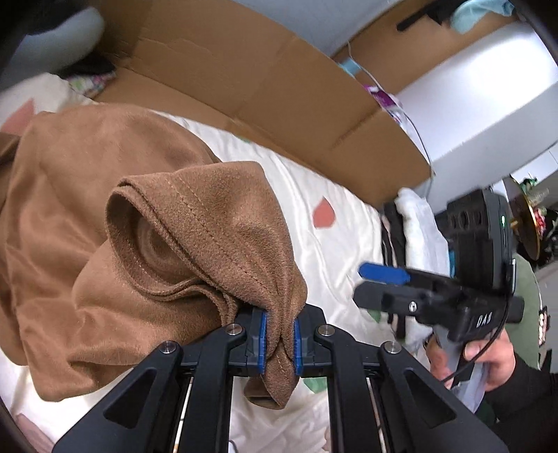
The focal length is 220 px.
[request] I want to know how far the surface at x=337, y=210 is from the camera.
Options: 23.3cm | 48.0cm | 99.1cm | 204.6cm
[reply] 48.0cm
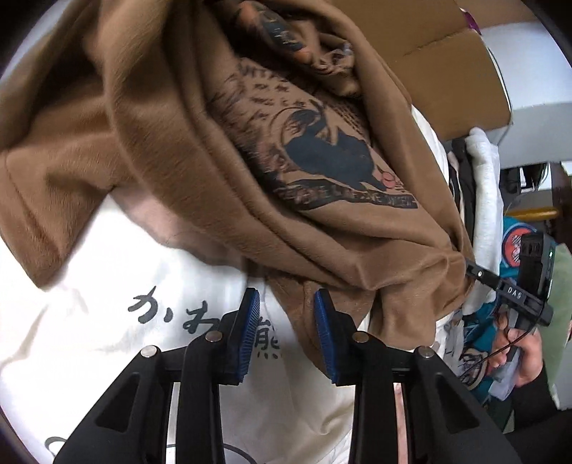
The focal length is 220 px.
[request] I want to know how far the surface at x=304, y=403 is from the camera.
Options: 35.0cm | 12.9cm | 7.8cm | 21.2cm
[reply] 12.9cm
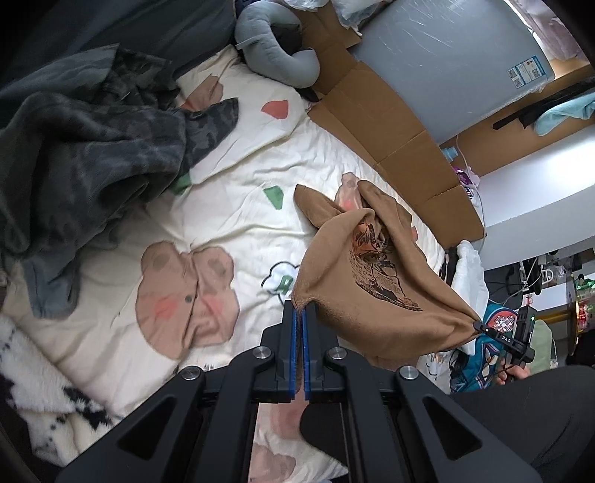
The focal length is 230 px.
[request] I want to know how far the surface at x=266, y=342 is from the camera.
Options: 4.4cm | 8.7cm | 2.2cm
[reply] 8.7cm
